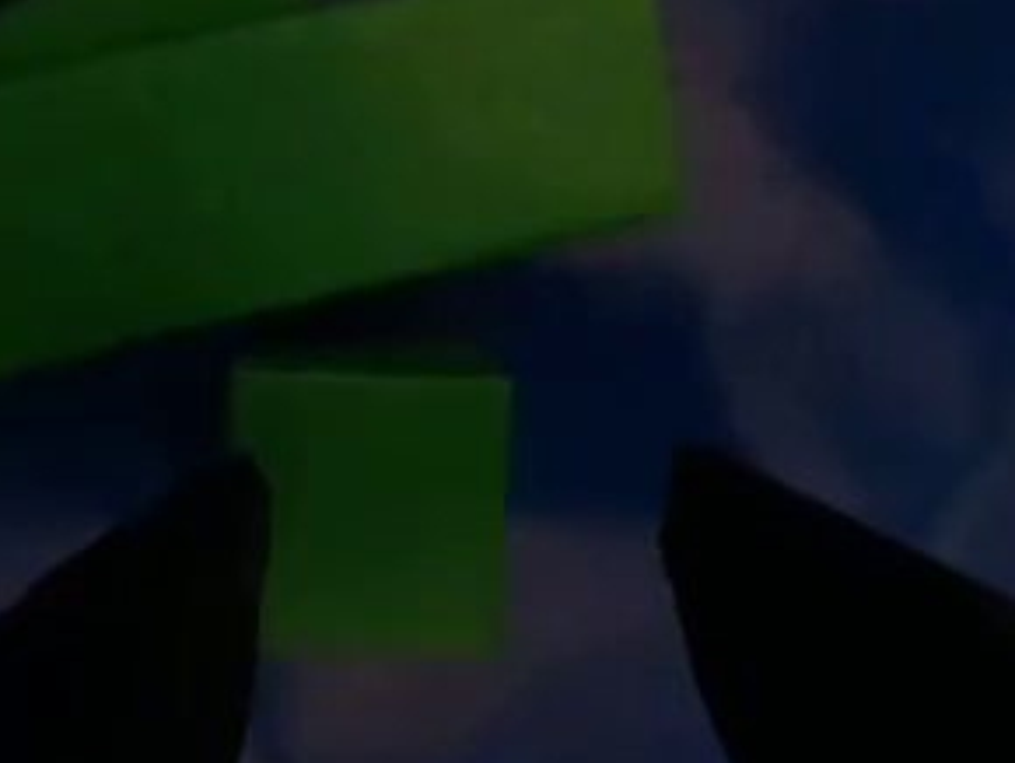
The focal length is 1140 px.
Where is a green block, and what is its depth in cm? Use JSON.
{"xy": [376, 141], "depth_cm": 10.7}
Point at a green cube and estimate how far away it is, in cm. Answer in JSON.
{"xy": [376, 428], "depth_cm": 11.2}
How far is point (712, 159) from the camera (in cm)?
14.7
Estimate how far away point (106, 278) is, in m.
0.105
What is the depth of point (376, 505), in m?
0.113
